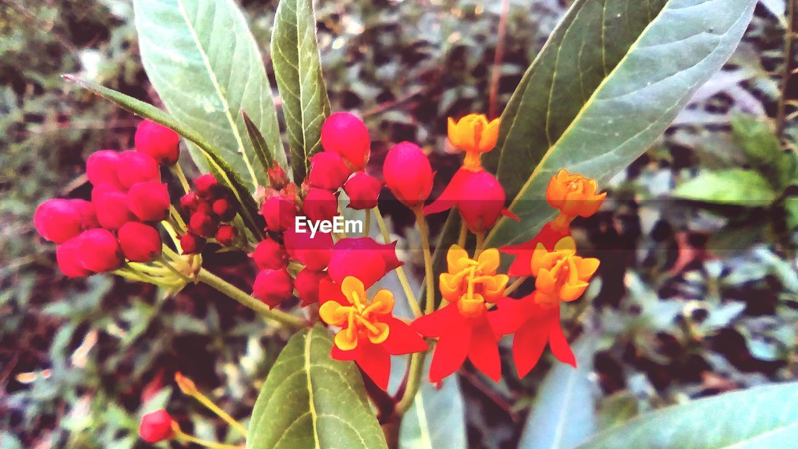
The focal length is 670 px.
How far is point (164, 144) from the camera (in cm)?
7.9
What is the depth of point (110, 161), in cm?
7.2
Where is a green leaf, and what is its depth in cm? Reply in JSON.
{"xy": [193, 139], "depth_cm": 6.4}
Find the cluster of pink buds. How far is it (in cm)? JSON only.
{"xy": [113, 207], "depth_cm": 6.9}
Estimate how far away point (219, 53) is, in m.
0.087
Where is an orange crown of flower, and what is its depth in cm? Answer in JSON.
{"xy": [358, 315], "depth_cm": 6.7}
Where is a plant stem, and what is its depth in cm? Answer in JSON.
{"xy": [250, 300], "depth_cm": 7.7}
